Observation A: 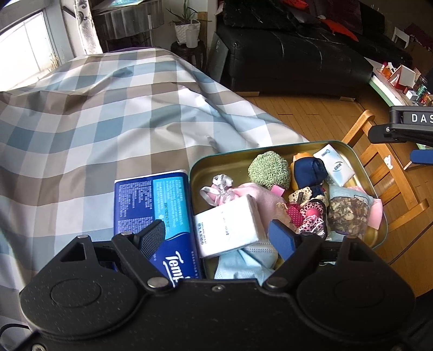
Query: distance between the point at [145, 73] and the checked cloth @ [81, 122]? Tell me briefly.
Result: About 216 mm.
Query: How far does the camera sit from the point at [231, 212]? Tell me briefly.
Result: Somewhere near 200 mm.
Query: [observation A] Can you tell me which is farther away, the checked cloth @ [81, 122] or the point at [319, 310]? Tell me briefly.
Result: My answer is the checked cloth @ [81, 122].
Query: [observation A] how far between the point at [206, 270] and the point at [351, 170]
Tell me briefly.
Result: I'd say 274 mm.
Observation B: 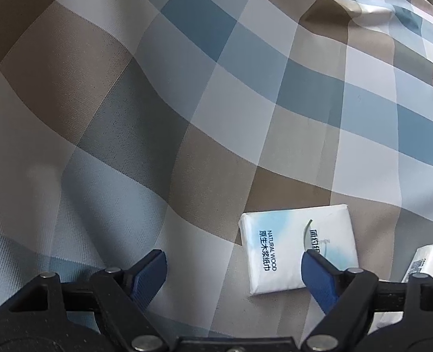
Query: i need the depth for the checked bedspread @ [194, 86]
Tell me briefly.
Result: Around 202 mm.
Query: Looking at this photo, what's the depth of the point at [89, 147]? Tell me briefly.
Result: It's roughly 139 mm from the lens.
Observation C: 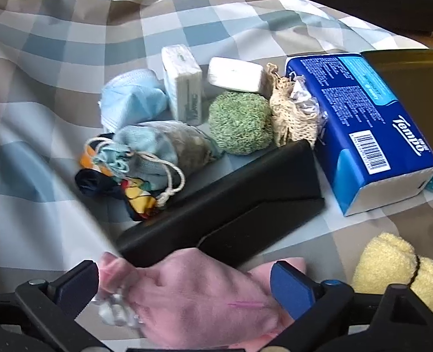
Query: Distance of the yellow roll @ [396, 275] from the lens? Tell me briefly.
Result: Close to 177 mm.
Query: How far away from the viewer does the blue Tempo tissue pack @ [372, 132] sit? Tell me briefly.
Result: 222 mm, roughly.
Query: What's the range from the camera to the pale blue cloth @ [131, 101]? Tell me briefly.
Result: Its depth is about 264 mm.
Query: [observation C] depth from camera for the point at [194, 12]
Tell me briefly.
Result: The camera is 453 mm from the point at [194, 12].
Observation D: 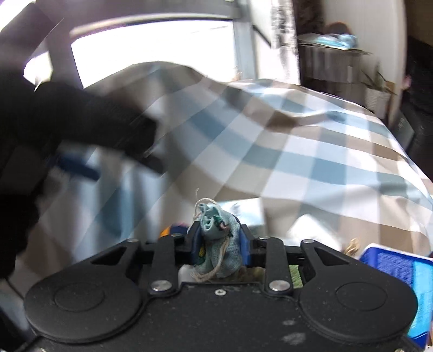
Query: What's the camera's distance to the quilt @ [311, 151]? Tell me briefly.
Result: It's roughly 348 mm from the lens.
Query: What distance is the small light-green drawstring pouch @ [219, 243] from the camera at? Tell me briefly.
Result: Roughly 116 mm.
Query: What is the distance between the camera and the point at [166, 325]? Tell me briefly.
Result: Maybe 40 mm.
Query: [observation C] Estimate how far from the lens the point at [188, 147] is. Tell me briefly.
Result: Depth: 240 mm.
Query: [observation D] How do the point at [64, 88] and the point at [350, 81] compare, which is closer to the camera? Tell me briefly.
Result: the point at [64, 88]
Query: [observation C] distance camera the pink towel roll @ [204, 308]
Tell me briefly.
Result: Close to 146 mm.
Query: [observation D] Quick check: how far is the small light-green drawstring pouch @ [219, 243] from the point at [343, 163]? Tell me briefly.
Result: Around 299 mm.
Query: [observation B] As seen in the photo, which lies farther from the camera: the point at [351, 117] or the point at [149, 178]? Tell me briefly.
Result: The point at [351, 117] is further.
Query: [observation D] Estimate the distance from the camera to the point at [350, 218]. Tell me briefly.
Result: It's roughly 227 mm from the lens.
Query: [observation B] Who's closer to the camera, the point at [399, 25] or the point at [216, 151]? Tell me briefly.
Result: Looks like the point at [216, 151].
